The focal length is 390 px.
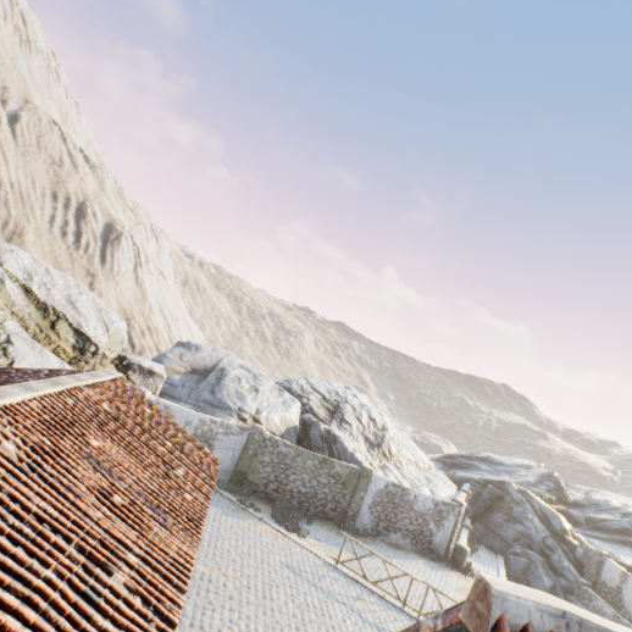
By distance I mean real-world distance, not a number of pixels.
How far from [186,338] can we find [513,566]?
4092cm

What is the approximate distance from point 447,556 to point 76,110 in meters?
80.0

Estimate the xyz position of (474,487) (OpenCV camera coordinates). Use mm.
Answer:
(13303, 14287, 32229)

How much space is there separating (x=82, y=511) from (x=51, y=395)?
3253mm

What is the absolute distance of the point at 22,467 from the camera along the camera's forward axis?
5839mm

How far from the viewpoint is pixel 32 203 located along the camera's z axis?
3781 centimetres

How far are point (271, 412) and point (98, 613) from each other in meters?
18.4

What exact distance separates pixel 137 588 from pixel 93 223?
1764 inches

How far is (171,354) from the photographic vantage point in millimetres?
24580

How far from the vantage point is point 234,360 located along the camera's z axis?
27788 millimetres

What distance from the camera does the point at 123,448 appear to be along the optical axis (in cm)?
873

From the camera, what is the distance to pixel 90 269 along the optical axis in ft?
128

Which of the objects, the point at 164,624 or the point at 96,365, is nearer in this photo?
the point at 164,624

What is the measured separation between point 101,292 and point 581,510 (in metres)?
48.6

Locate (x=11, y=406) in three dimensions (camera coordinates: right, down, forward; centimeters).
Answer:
(-515, 154, 701)

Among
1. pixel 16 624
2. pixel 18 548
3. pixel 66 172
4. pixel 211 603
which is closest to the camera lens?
pixel 16 624

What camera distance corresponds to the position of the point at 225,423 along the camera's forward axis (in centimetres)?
2004

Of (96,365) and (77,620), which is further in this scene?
(96,365)

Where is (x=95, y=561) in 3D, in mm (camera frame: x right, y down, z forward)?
(-2877, 3230, 5402)

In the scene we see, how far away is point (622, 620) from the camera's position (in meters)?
20.4

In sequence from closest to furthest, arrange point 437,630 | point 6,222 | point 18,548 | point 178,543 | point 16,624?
point 437,630
point 16,624
point 18,548
point 178,543
point 6,222

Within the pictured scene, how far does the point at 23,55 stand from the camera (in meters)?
54.0

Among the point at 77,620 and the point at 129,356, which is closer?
the point at 77,620
